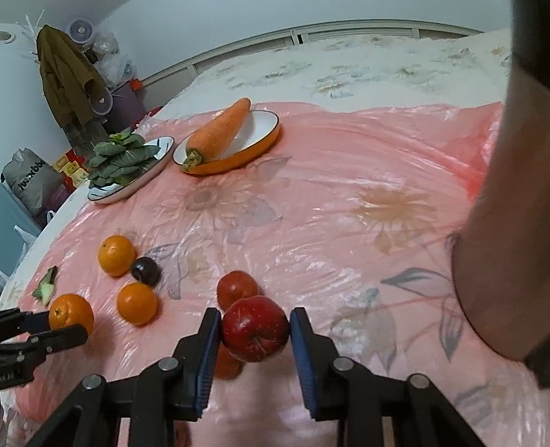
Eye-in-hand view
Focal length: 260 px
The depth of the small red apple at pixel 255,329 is 10.1 centimetres.
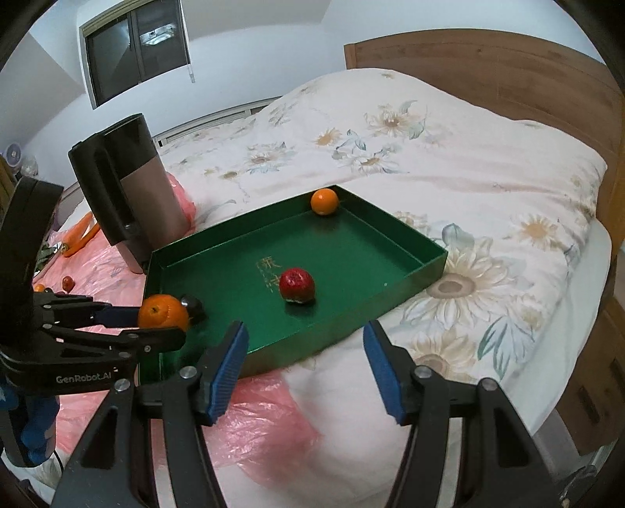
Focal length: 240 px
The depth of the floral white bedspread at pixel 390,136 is 51.8 centimetres.
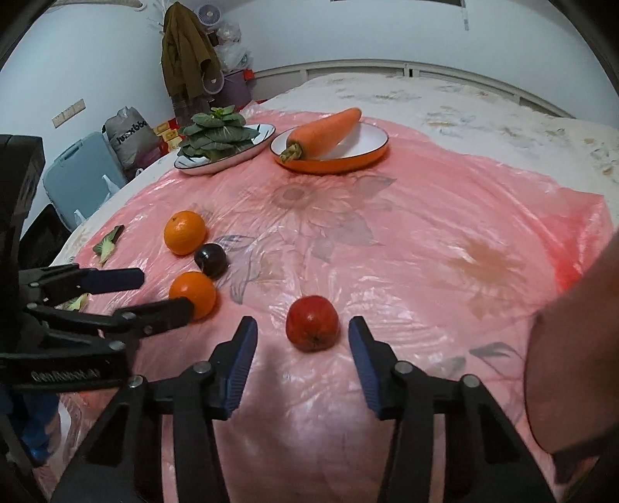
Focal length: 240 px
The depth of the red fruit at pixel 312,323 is 12.8 centimetres.
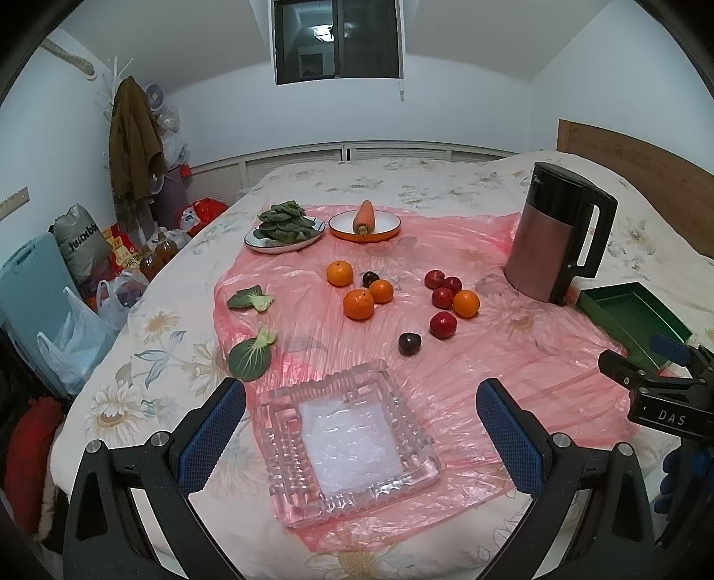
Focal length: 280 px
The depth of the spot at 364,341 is 35.2 centimetres.
